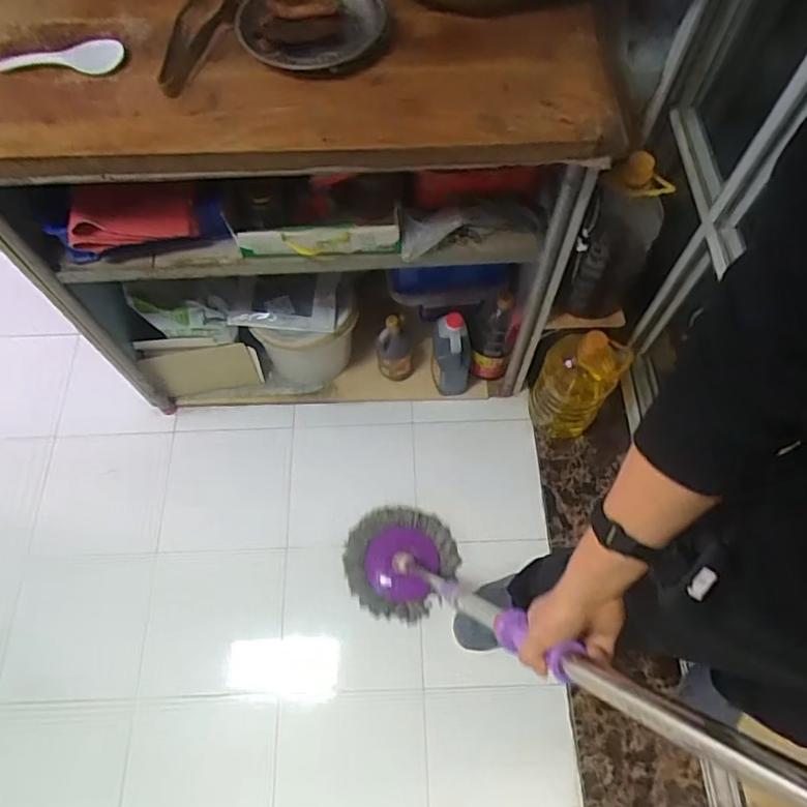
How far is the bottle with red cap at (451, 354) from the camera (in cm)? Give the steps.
Endpoints: (451, 311), (451, 396)
Physical span ≈ 20.0 cm
Span in pixels = 396 - 311 = 85 px
Focal length ≈ 590 px
Depth = focal length × physical span / span in pixels = 590 × 20.0 / 85 = 138.8 cm
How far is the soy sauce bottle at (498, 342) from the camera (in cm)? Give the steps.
Endpoints: (508, 292), (481, 379)
Physical span ≈ 21.6 cm
Span in pixels = √((508 - 481)² + (379 - 292)²) = 91 px
Depth = focal length × physical span / span in pixels = 590 × 21.6 / 91 = 140.0 cm
